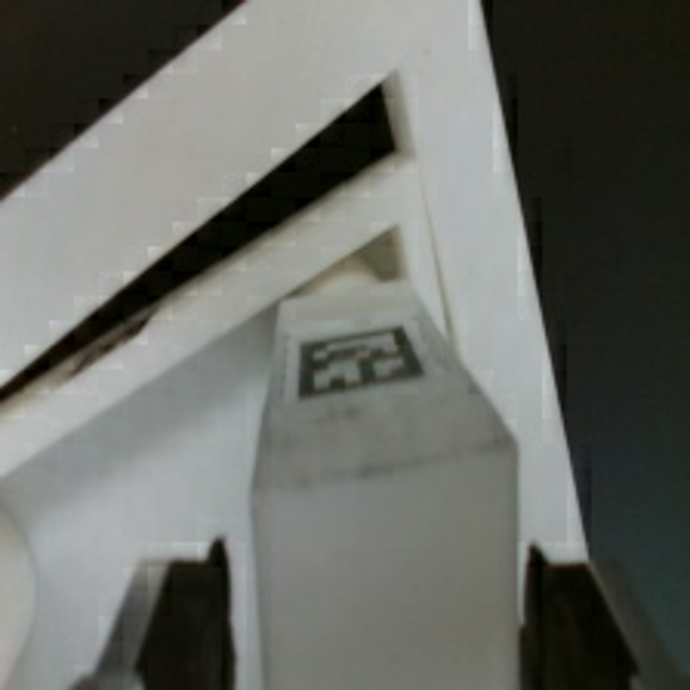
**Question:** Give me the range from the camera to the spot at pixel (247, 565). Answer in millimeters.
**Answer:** 151 millimeters

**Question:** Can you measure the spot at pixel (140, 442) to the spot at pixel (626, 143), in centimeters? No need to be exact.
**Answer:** 15 centimeters

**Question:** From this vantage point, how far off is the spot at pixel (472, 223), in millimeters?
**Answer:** 115 millimeters

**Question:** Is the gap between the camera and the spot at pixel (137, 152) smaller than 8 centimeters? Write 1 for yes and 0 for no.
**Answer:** 0

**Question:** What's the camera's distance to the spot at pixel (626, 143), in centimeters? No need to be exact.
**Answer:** 14 centimeters

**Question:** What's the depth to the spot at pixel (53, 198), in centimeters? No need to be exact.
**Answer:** 11 centimeters

